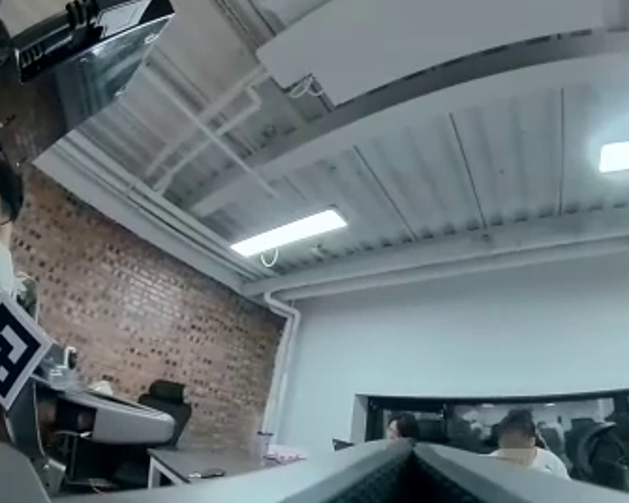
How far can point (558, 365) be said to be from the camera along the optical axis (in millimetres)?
1576

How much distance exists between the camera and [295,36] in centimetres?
127.4

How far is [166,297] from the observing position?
9.554 ft

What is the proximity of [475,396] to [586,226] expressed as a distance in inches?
66.46

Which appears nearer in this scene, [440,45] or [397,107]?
[440,45]

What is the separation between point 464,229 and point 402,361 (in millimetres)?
1458

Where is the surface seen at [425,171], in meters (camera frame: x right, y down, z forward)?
(0.832, -0.650, 2.087)

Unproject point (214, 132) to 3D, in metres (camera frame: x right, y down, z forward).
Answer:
(-0.664, -0.762, 1.866)

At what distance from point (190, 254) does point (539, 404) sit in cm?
362.7

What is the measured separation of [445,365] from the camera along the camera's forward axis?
2.244 m

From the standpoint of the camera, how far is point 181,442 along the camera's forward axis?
99.42 inches

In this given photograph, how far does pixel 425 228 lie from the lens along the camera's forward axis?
2.605 metres

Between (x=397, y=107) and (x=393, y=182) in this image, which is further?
(x=393, y=182)

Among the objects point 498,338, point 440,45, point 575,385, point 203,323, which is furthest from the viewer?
point 203,323

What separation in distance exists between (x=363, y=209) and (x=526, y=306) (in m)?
1.759

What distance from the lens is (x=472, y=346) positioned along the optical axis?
2157 millimetres

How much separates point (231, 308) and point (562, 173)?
11.771 feet

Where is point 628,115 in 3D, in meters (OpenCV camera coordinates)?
(1.907, -1.020, 1.039)

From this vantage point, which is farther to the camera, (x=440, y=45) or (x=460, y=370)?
(x=460, y=370)

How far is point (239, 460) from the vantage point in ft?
4.933

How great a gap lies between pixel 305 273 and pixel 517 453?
2515 mm

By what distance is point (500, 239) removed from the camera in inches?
71.55

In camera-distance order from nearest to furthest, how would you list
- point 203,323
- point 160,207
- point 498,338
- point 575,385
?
point 575,385, point 498,338, point 160,207, point 203,323
